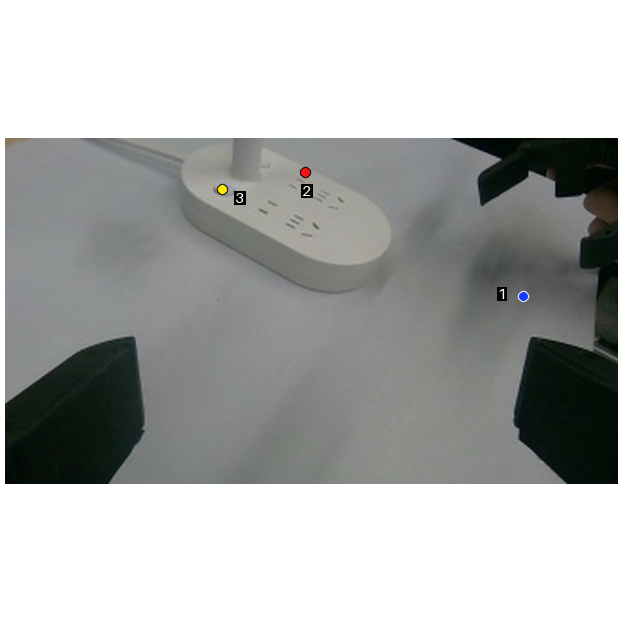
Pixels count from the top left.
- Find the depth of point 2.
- The distance from the camera to point 2 is 336 millimetres.
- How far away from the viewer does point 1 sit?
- Point 1 is at a depth of 340 millimetres.
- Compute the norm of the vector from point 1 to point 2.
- A string stretched from point 1 to point 2 would measure 214 millimetres.
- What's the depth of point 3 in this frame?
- The camera sees point 3 at a depth of 295 millimetres.
